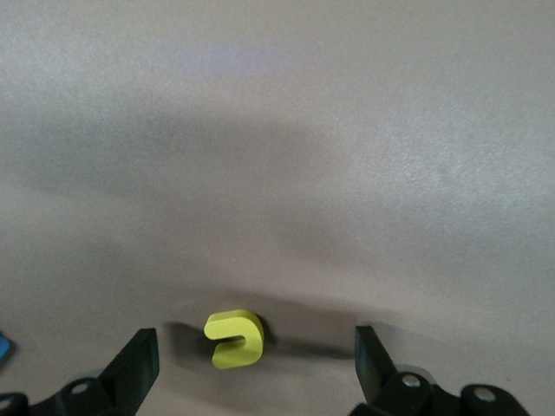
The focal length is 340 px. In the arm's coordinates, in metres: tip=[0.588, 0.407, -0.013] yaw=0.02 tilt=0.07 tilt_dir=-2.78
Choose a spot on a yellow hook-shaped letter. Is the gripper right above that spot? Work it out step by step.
Yellow hook-shaped letter: pixel (252, 341)
Spot straight below the gripper: (257, 331)
Error right in the picture ≈ 0.000 m
Error up in the picture ≈ 0.005 m (as if seen from straight overhead; perspective puts the point's pixel below the landing spot)
Picture right, in the arm's axes = (cos(yaw), sin(yaw)) = (cos(0.02), sin(0.02)) = (1.000, 0.020)
Picture up, in the arm's axes = (-sin(yaw), cos(yaw)) = (-0.020, 1.000)
Move = error right × picture right + error up × picture up = 0.000 × (1.000, 0.020) + 0.005 × (-0.020, 1.000) = (0.000, 0.005) m
Target = tip + move = (0.588, 0.407) + (0.000, 0.005) = (0.588, 0.412) m
Length of the move = √(0.000² + 0.005²) = 0.005 m
Lined up (within 0.02 m)? 0.005 < 0.02, so yes
